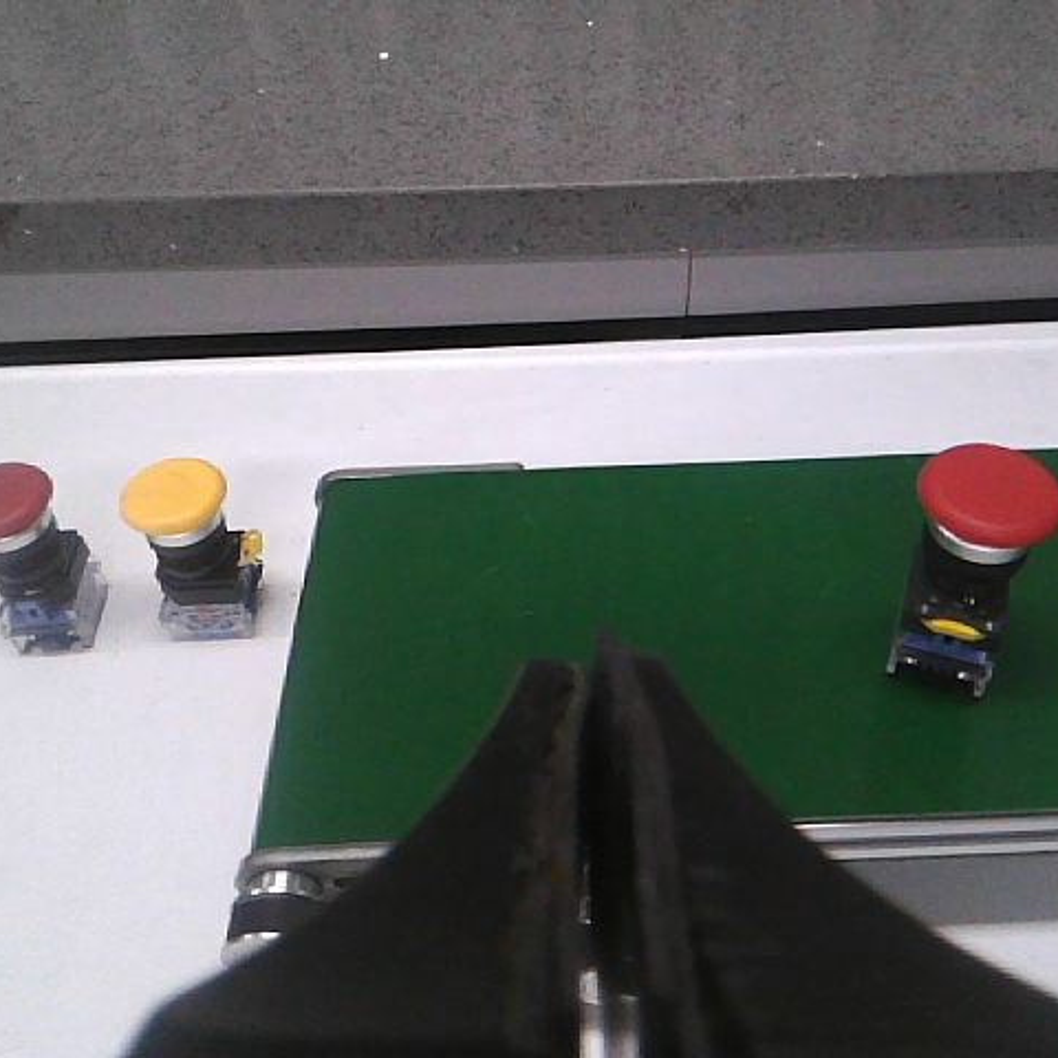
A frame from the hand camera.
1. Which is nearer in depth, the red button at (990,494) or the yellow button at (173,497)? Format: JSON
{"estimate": "red button"}
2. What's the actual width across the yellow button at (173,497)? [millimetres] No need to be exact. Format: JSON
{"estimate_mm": 36}
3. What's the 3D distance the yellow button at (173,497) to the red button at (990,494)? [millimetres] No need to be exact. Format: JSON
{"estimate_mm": 282}
